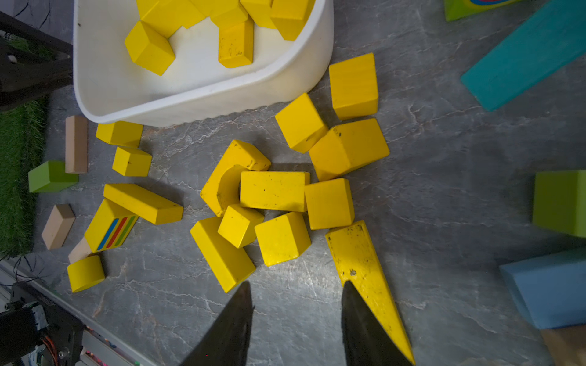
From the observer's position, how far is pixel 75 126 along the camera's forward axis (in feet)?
0.942

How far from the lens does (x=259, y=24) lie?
0.191 meters

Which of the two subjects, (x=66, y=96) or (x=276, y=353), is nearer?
(x=276, y=353)

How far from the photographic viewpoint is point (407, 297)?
0.148m

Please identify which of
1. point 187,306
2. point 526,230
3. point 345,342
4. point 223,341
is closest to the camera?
point 223,341

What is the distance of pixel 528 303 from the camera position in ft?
0.374

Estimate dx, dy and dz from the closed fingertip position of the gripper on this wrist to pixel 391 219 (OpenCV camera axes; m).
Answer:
(0.072, -0.022, 0.058)

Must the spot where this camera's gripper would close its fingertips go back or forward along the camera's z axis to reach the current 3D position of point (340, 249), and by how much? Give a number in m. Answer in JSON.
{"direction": "forward", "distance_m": 0.055}

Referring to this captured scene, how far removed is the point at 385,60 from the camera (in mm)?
158

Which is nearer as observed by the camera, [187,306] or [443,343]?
[443,343]

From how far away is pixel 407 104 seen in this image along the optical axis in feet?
0.498

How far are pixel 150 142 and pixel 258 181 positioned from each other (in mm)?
169

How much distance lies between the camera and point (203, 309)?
8.43 inches

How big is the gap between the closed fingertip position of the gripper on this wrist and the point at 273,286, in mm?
101

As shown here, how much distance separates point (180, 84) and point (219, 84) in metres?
0.137

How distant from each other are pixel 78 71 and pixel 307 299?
0.285 m

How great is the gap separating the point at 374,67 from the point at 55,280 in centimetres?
51.0

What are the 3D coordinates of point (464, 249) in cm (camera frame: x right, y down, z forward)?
(11.4, 4.4, 13.7)

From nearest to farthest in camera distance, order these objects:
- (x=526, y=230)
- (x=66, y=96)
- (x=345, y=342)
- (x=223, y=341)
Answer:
1. (x=223, y=341)
2. (x=345, y=342)
3. (x=526, y=230)
4. (x=66, y=96)

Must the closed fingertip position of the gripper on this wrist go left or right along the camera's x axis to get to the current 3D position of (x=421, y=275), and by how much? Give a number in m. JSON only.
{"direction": "right", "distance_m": 0.089}

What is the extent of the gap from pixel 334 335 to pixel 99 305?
1.047ft

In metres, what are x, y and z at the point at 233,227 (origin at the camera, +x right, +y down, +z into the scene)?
(-0.051, 0.039, 0.173)

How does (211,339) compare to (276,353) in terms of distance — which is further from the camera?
(276,353)

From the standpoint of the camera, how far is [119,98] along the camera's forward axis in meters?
0.212

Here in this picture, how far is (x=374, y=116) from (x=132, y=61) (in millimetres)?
269

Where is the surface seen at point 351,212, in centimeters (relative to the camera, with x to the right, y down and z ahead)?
(4.0, 2.2, 14.3)

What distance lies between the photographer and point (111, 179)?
0.907ft
